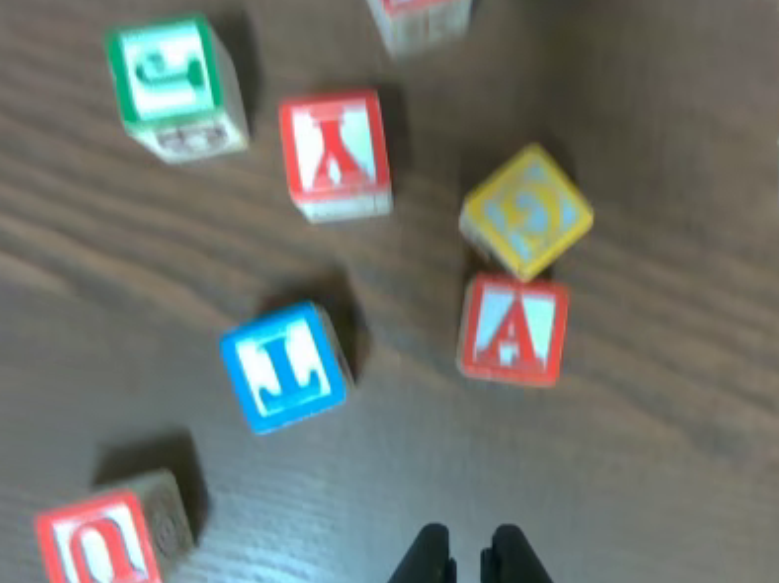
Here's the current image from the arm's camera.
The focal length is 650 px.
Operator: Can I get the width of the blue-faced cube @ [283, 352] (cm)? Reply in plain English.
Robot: Best guess: 3.3 cm.
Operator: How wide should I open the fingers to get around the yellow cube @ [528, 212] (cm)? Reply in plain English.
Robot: It measures about 3.3 cm.
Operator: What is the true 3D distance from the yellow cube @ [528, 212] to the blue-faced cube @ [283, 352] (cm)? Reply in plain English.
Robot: Just about 8.5 cm.
